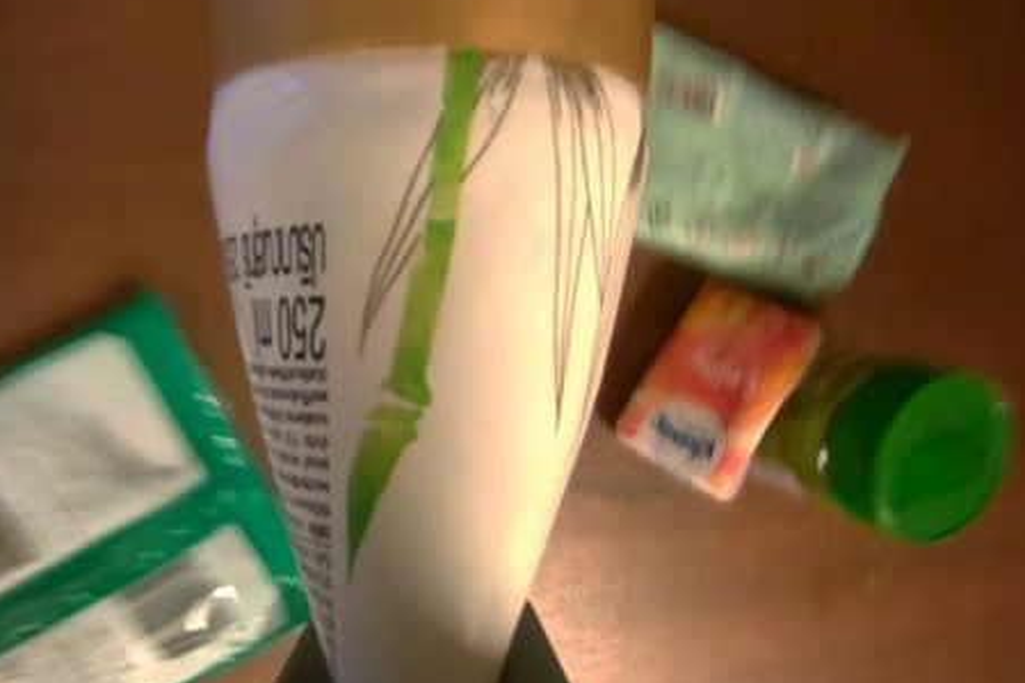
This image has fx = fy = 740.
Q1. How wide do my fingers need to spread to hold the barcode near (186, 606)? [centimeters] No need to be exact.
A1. 3cm

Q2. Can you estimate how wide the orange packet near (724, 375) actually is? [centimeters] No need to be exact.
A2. 5cm

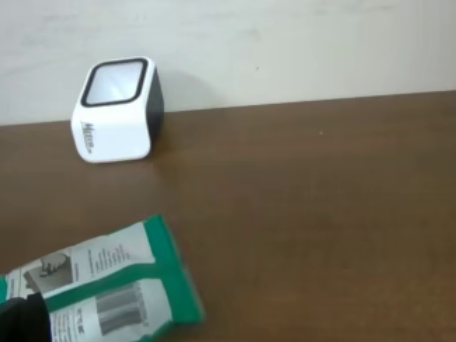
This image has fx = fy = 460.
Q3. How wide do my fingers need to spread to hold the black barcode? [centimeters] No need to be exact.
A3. 3cm

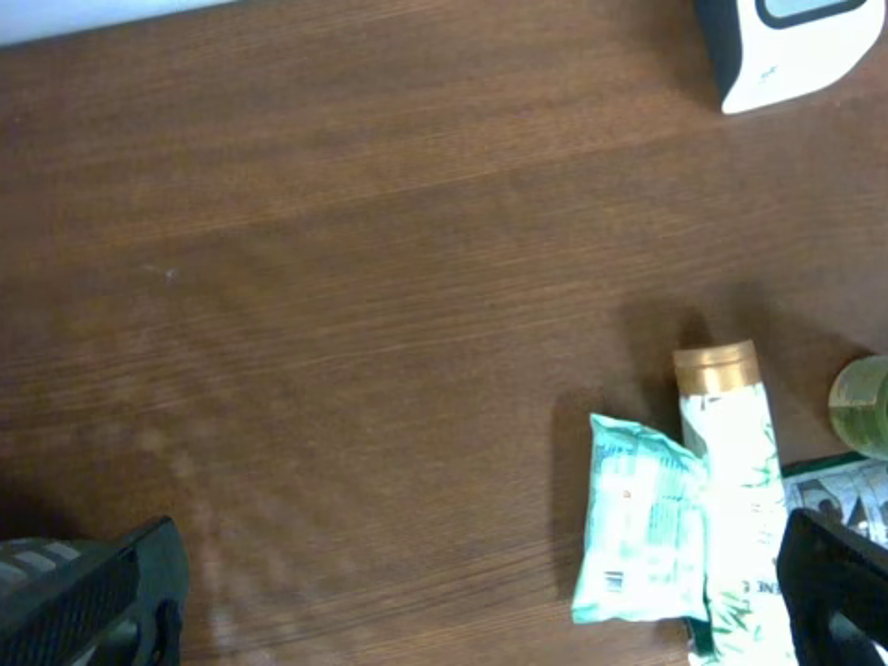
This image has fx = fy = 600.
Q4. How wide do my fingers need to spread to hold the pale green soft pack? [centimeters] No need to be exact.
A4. 7cm

